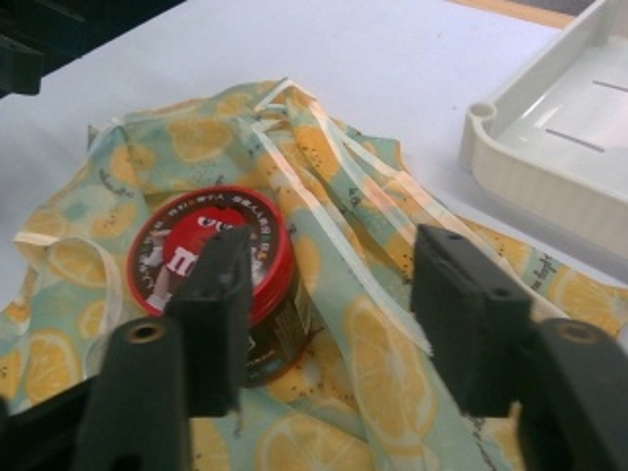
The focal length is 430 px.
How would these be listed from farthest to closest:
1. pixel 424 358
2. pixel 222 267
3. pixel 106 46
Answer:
pixel 106 46 > pixel 424 358 > pixel 222 267

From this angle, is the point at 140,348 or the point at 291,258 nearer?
the point at 140,348

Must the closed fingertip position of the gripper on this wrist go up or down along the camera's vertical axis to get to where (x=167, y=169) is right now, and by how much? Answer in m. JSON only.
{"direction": "up", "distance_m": 0.048}

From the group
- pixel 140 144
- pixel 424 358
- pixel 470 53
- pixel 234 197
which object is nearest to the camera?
pixel 424 358

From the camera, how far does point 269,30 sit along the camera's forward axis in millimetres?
413

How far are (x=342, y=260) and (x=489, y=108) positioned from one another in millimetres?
141

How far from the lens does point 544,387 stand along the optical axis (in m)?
0.064

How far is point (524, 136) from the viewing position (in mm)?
278

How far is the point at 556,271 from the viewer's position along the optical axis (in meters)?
0.200

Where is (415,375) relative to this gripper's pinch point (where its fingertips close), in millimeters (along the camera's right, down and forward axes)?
(31, 42, 37)

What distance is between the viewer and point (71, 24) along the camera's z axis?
0.256m

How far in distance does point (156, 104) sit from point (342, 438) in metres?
0.311

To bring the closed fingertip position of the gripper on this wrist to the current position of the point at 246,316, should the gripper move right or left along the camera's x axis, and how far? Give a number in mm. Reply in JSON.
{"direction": "left", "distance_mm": 18}

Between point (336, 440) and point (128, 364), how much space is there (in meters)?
0.119

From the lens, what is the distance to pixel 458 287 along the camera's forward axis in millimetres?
79

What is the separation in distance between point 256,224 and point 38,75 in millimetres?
141

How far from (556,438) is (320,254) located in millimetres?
115

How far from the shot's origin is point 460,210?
25.2 centimetres

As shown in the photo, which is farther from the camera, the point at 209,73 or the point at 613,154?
the point at 209,73

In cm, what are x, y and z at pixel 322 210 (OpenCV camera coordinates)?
(0.4, -1.0, 18.3)

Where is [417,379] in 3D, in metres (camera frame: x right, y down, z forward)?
(0.036, 0.050, 0.149)

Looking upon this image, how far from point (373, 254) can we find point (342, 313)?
0.058 meters

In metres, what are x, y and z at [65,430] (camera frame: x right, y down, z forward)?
(-0.036, 0.028, 0.060)

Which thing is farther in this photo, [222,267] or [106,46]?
[106,46]

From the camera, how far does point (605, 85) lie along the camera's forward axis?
297 millimetres

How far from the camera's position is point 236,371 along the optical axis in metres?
0.080

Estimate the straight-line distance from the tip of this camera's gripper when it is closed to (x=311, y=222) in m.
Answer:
0.065
